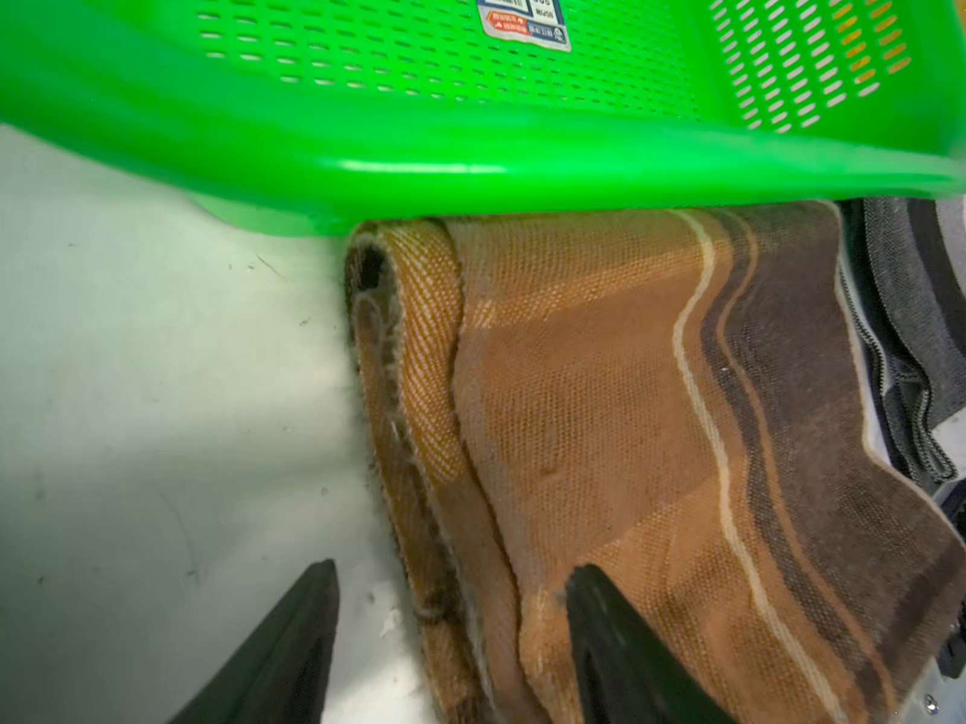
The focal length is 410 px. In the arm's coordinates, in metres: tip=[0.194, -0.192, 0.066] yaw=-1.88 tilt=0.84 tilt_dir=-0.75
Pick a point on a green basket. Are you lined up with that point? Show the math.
Green basket: pixel (329, 114)
Going straight down, the gripper lands at: (415, 559)
Error right in the image ≈ -0.041 m
Error up in the image ≈ 0.070 m
Image right, in the arm's axes = (cos(yaw), sin(yaw)) = (cos(-1.88), sin(-1.88)) = (-0.304, -0.953)
Image up, in the arm's axes = (-sin(yaw), cos(yaw)) = (0.953, -0.304)
Move = error right × image right + error up × image up = -0.041 × (-0.304, -0.953) + 0.070 × (0.953, -0.304) = (0.079, 0.018) m
Target = tip + move = (0.194, -0.192) + (0.079, 0.018) = (0.273, -0.174) m
Length of the move = √(0.079² + 0.018²) = 0.081 m
Lined up (within 0.02 m)? 0.081 ≥ 0.02, so no
